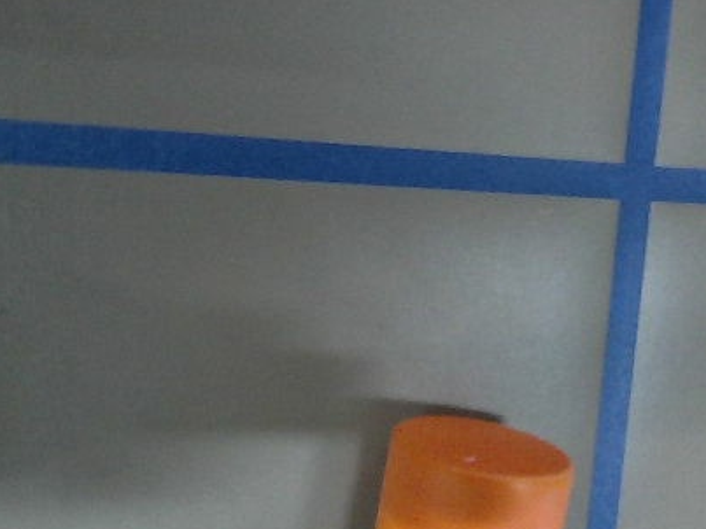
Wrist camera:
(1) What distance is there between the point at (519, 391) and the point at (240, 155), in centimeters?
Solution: 10.1
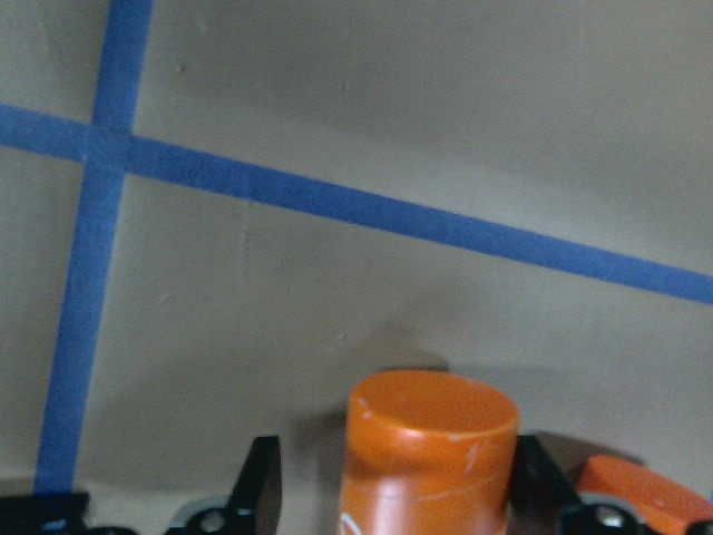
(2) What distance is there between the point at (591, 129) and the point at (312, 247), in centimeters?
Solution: 9.9
